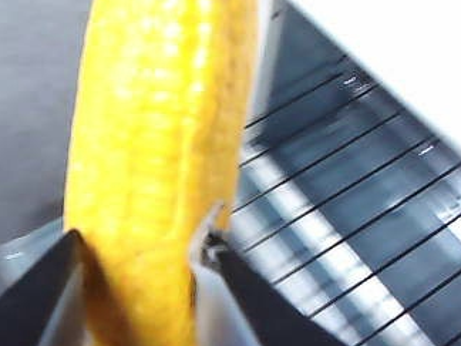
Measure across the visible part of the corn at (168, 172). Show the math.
Physical size ≈ 3.4 cm
Endpoints: (68, 161), (235, 180)
Size in pixels = √((235 - 68)² + (180 - 161)²) = 168 px
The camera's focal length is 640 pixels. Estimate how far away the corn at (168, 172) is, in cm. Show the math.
Distance = focal length × physical size / size in pixels = 640 × 3.4 / 168 = 13.0 cm
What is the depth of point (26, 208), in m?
0.46
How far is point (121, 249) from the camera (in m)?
0.12
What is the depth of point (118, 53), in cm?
12.2
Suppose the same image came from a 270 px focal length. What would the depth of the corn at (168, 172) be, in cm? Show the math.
Distance = focal length × physical size / size in pixels = 270 × 3.4 / 168 = 5.5 cm
